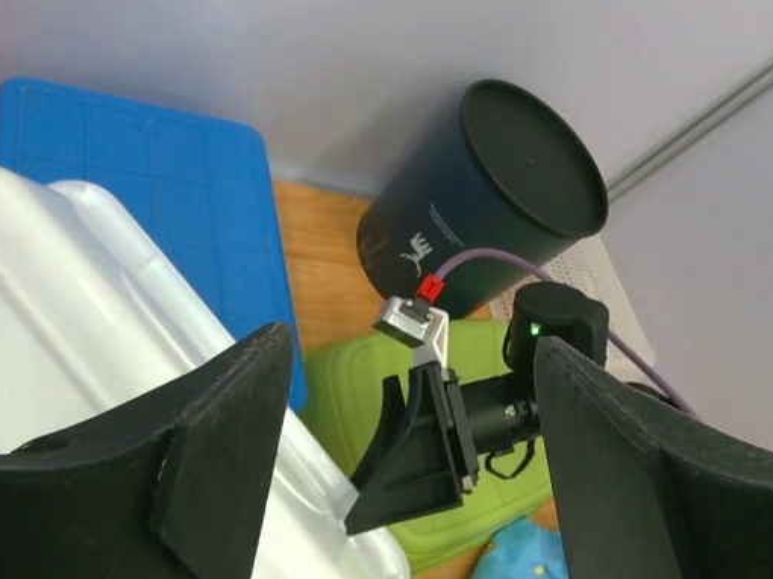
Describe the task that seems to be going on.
A robot arm seems to be gripping or moving the edge of a white bin or tray on a cluttered tabletop.
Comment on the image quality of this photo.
The photo is evenly lit and fairly clear, though a little soft in fine detail.
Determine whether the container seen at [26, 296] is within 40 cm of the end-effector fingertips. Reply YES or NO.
YES
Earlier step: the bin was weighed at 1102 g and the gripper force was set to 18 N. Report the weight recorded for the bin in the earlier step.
The bin was recorded as weighing 1102 g.
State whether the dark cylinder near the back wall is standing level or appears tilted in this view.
The dark cylinder appears tilted in this view, with its round top toward the upper right.
